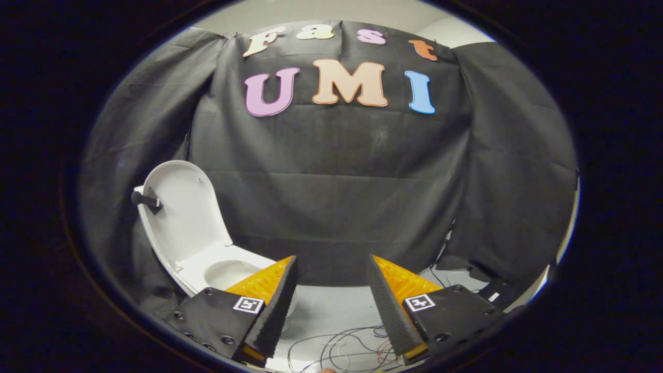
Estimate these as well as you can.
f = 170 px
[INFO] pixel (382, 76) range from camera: 60 centimetres
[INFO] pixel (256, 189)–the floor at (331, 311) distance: 71 centimetres
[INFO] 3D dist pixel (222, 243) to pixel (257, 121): 64 centimetres
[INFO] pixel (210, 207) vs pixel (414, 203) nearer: pixel (210, 207)
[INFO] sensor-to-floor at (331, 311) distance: 55 centimetres
